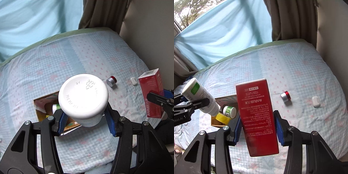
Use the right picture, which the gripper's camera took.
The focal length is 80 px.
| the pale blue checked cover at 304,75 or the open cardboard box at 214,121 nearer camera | open cardboard box |
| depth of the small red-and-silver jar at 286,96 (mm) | 403 |
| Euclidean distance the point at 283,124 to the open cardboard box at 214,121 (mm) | 472 |
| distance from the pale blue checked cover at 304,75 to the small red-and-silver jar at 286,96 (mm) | 211 |
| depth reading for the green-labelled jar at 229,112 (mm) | 417 |
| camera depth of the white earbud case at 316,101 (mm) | 367 |
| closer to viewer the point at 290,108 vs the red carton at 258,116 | red carton at 258,116 |
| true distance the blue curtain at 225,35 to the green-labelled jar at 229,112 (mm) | 858 |
